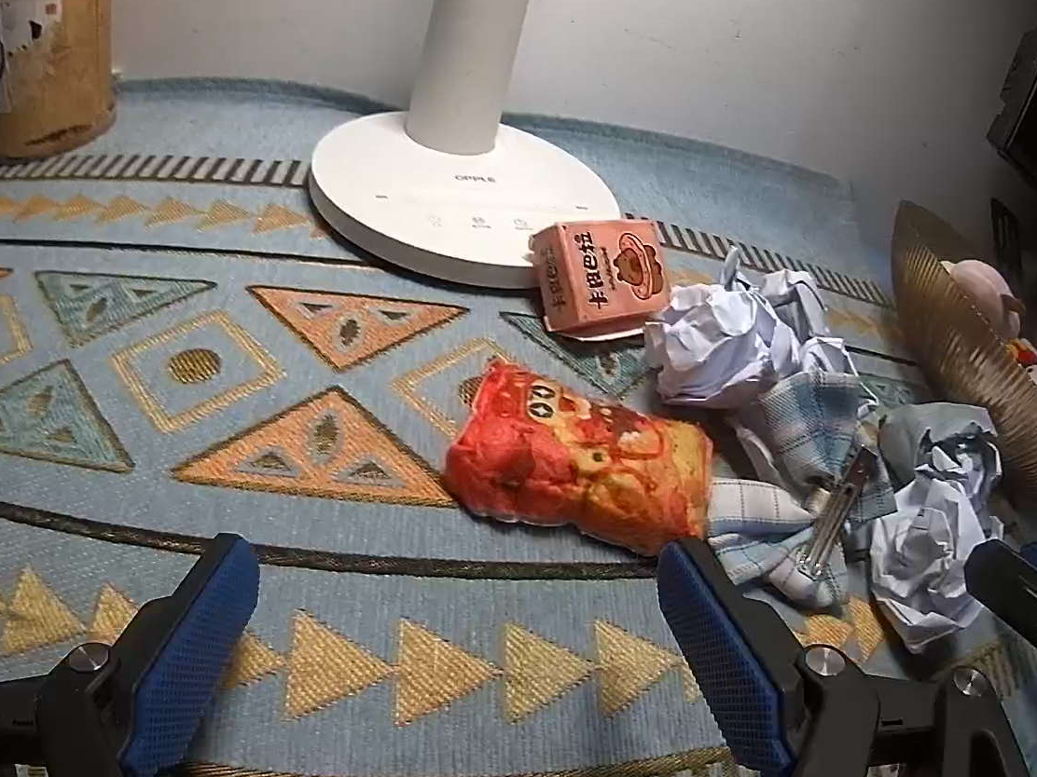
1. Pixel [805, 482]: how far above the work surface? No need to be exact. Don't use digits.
Two centimetres
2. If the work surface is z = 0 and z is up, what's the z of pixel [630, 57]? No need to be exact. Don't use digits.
Eight centimetres
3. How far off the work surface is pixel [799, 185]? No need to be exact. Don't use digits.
Three centimetres
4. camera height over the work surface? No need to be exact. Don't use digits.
Fourteen centimetres
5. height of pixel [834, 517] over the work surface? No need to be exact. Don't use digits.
Two centimetres
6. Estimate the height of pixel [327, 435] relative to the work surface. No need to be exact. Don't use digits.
Zero centimetres
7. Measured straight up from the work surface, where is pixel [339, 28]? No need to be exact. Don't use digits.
Six centimetres
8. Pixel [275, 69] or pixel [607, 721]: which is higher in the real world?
Pixel [275, 69]
